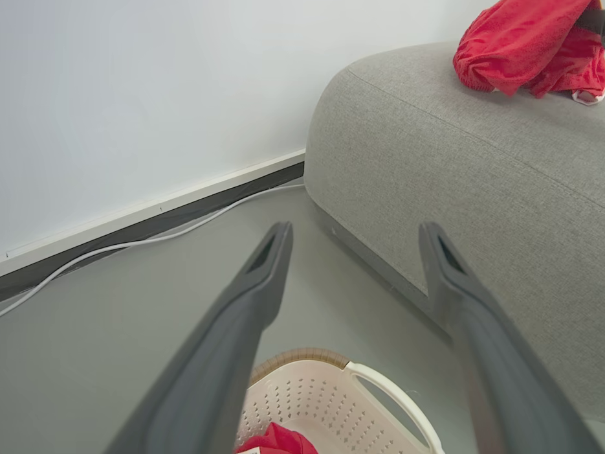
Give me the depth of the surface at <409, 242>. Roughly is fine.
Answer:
15 in
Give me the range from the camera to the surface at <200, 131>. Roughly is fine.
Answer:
20 in
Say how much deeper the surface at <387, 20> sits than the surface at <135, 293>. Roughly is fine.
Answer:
5 in
